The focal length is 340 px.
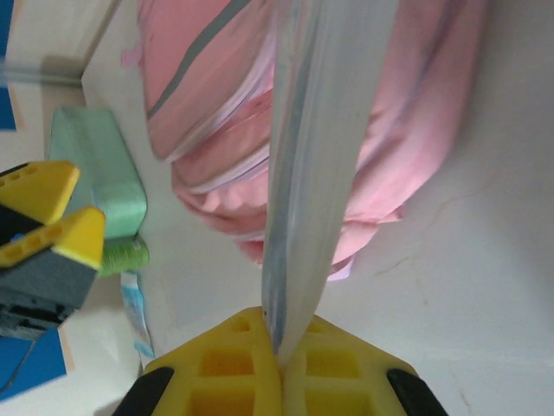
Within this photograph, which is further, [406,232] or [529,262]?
[406,232]

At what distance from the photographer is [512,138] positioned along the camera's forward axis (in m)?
0.206

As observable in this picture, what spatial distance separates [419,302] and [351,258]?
2.46 inches

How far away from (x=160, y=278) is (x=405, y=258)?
18.29 inches

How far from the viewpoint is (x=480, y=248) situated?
0.744ft

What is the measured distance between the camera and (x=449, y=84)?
0.201 m

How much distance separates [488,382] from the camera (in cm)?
23.4

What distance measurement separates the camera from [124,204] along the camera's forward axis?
1.869 ft

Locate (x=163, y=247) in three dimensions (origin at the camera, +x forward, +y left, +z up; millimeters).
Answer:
(578, 191, -67)

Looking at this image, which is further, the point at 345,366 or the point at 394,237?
the point at 394,237

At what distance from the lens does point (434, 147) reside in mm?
215

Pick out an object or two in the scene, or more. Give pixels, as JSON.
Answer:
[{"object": "long clear strip", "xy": [312, 173]}]

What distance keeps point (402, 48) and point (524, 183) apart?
11.1 cm

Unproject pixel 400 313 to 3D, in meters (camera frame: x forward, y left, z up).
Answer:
(0.275, -0.102, -0.085)

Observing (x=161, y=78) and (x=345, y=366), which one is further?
(x=161, y=78)

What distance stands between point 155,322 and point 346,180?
0.675 metres

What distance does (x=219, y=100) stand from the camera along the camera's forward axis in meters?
0.213

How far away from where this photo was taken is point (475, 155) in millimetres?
221
